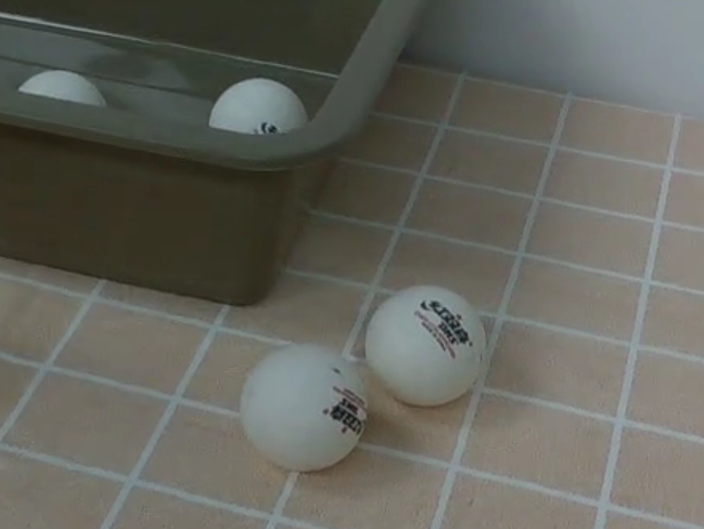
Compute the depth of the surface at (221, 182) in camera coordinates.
About 47.1cm.
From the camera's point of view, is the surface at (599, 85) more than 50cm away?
Yes.
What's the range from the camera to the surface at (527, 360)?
About 51.4cm.
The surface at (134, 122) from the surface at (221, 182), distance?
About 3.4cm.
